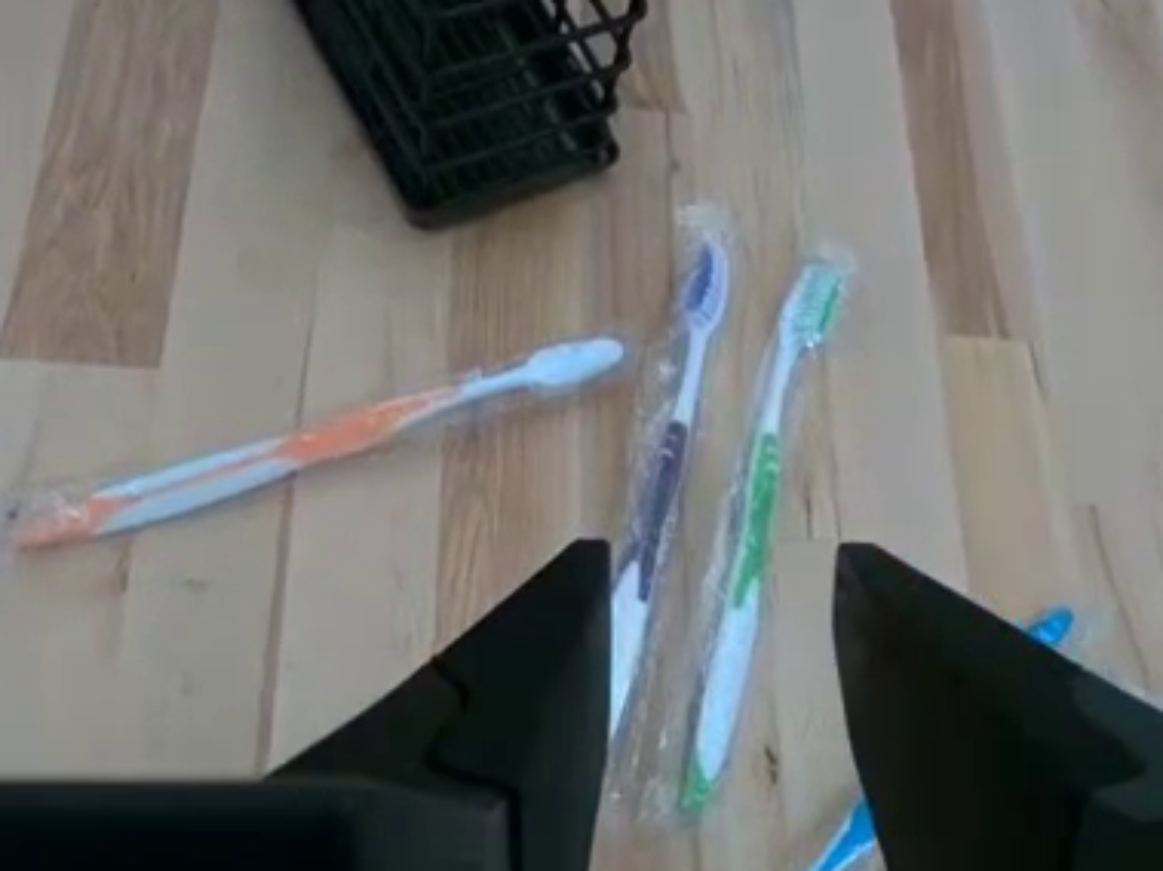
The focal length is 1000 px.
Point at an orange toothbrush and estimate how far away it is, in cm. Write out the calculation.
Position in the image: (308, 455)
Endpoints: (13, 541), (625, 349)
Apparent size = √((625 − 13)² + (541 − 349)²) = 641 px
True size ≈ 18.7 cm
Distance = focal length × true size ÷ apparent size = 1000 × 18.7 ÷ 641 = 29.2 cm
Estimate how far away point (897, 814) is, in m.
0.09
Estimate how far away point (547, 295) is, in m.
0.34
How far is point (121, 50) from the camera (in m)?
0.34
